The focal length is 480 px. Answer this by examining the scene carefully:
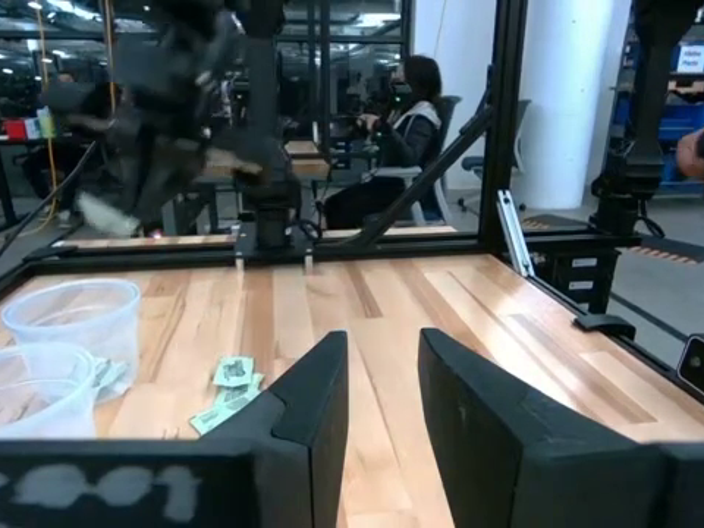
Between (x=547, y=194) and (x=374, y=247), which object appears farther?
(x=547, y=194)

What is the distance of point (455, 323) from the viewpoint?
0.543m

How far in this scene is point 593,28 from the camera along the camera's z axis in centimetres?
325.5

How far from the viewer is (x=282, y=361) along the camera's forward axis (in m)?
0.466

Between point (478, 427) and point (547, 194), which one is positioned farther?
point (547, 194)

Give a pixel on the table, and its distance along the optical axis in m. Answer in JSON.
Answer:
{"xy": [379, 330], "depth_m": 0.528}

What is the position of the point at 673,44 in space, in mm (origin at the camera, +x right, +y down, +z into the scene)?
(427, -291, 632)

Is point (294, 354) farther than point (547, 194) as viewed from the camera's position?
No

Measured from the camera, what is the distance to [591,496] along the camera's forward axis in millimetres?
46

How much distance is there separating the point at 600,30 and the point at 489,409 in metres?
3.974

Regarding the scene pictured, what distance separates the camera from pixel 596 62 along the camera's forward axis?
3.331m

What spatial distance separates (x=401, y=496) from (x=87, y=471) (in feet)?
1.017

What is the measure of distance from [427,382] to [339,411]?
0.081ft

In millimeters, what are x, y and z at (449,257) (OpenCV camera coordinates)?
(157, -10, 768)

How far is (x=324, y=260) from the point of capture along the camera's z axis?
748mm

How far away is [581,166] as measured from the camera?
351.2cm

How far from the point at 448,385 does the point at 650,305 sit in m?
2.702

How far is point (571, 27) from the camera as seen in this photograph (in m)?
3.240
